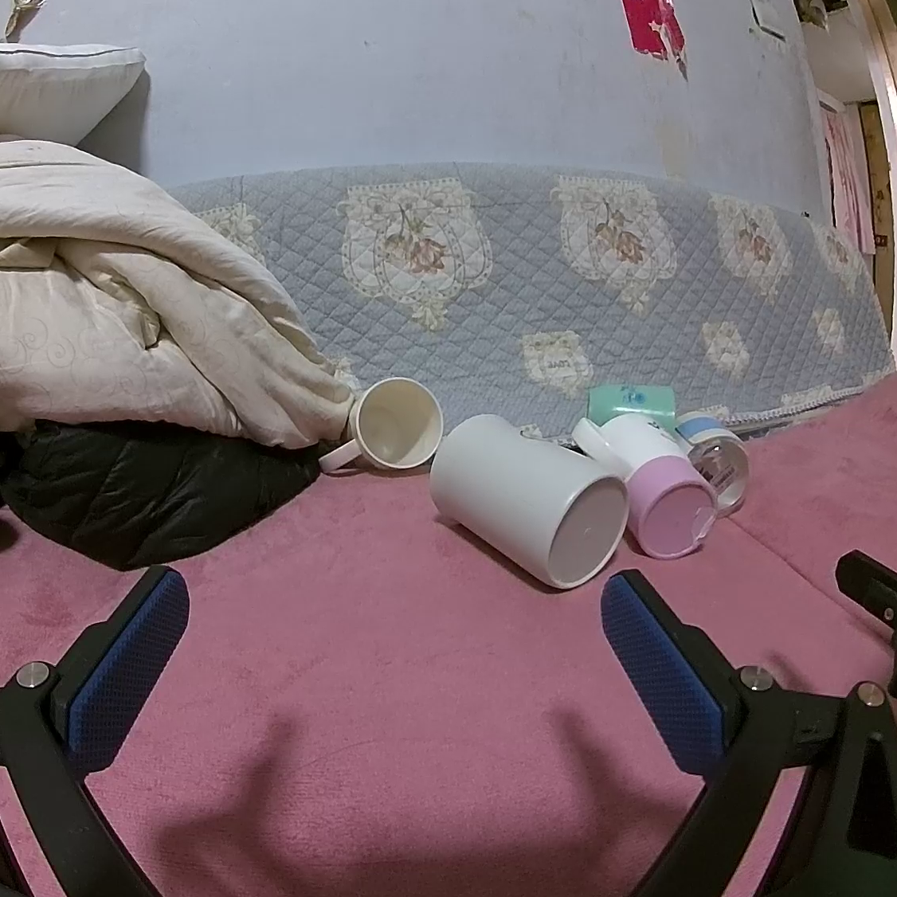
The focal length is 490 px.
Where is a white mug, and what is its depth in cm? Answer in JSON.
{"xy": [395, 419], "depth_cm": 45.4}
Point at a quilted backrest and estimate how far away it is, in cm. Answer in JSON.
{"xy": [515, 290], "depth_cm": 60.5}
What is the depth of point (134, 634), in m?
0.081
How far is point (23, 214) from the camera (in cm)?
25.9
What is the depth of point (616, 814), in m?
0.116
